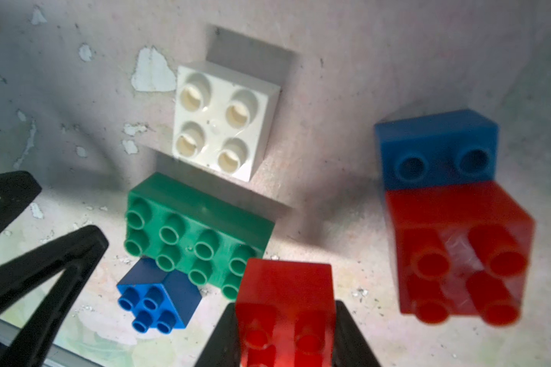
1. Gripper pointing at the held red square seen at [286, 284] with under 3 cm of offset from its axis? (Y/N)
Y.
